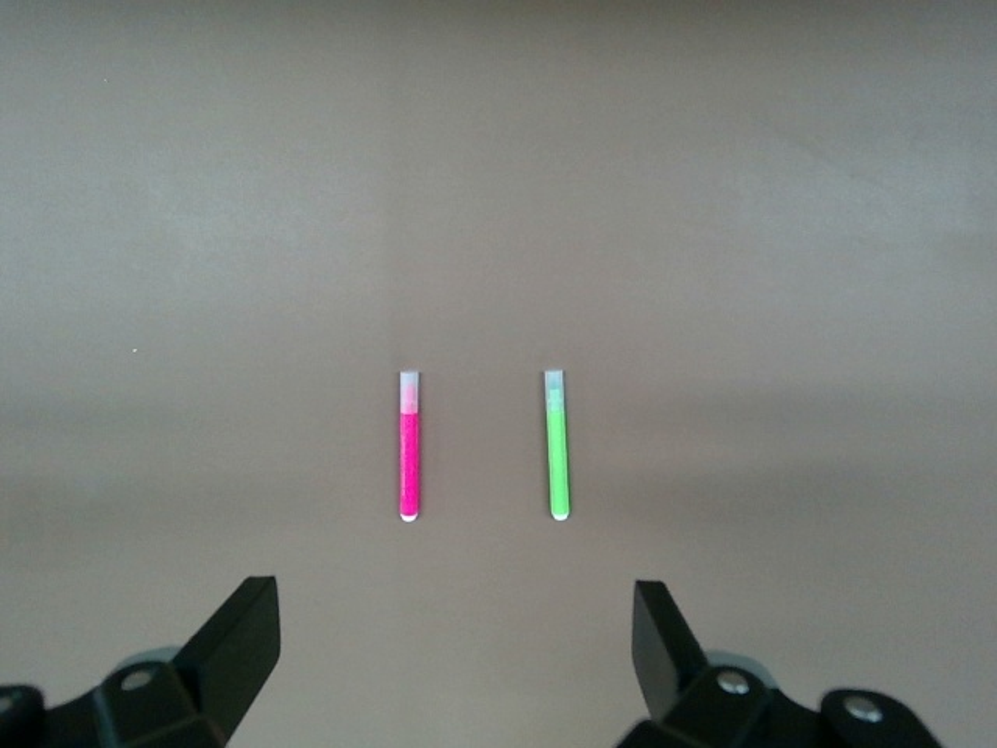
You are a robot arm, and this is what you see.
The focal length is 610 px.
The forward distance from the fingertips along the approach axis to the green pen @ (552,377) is 358 mm.
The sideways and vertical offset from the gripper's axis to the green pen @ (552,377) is 57 mm to the right and 17 mm up.
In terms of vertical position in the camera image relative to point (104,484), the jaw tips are further down.
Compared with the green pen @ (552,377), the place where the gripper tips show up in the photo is lower.
